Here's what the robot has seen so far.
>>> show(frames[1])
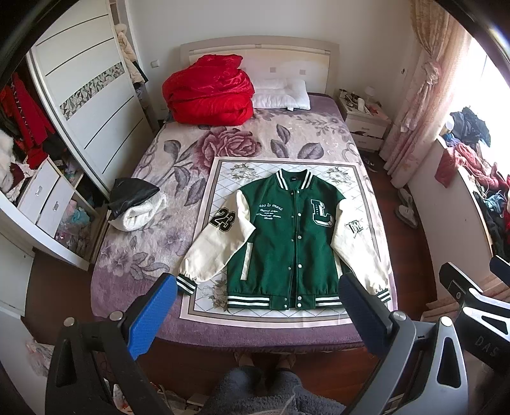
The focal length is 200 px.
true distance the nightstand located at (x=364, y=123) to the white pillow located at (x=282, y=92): 84.5 cm.
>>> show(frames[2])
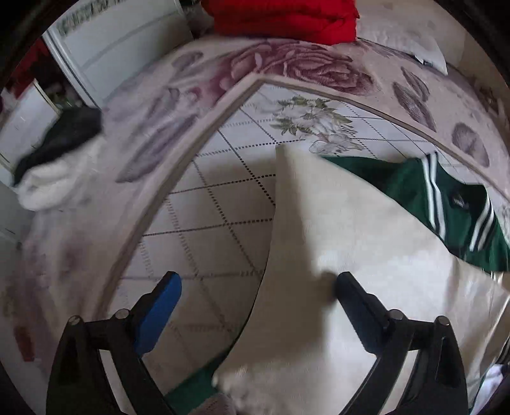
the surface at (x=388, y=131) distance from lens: 25.9 cm.
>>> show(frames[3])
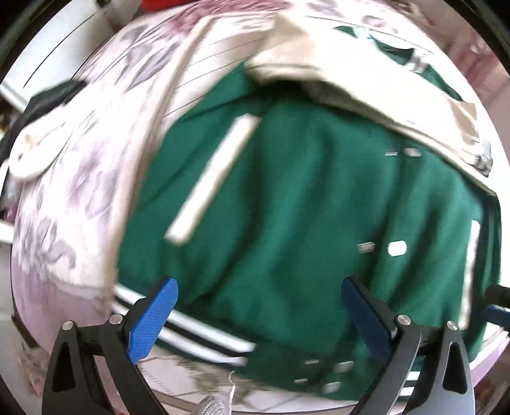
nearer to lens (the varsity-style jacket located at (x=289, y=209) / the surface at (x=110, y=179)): The varsity-style jacket located at (x=289, y=209).
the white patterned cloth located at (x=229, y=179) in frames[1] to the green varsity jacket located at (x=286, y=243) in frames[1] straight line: 45.9 cm.
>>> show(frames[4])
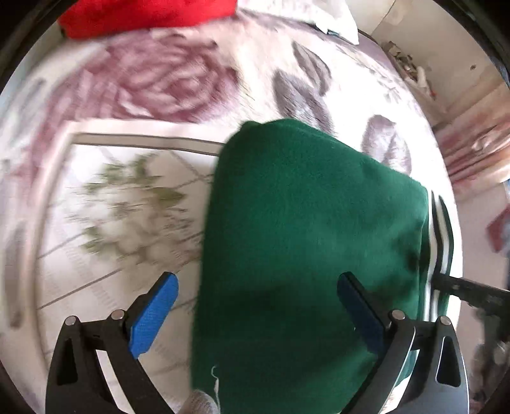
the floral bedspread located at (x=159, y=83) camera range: 24.4 cm.
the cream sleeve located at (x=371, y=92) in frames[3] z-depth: 21.1 cm.
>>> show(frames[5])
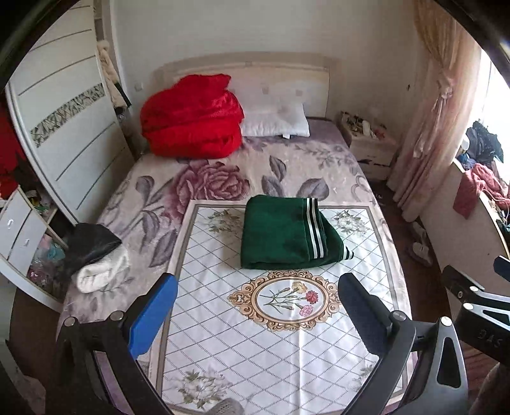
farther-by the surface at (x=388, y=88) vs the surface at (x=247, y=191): 28.7 cm.
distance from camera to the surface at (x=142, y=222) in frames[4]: 18.9 cm.
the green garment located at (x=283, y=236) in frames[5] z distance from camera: 67.2 cm.
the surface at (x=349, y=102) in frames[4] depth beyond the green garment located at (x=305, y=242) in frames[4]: 21.2 cm.
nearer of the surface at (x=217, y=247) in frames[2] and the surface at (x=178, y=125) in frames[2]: The surface at (x=217, y=247) in frames[2].
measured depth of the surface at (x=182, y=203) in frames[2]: 24.1 cm.
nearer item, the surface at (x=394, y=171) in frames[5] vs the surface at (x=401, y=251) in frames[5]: The surface at (x=401, y=251) in frames[5].
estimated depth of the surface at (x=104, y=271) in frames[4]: 16.2 cm.
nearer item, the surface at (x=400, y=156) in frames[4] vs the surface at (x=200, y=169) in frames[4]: The surface at (x=200, y=169) in frames[4].
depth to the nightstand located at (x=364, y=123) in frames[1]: 153.2 cm.
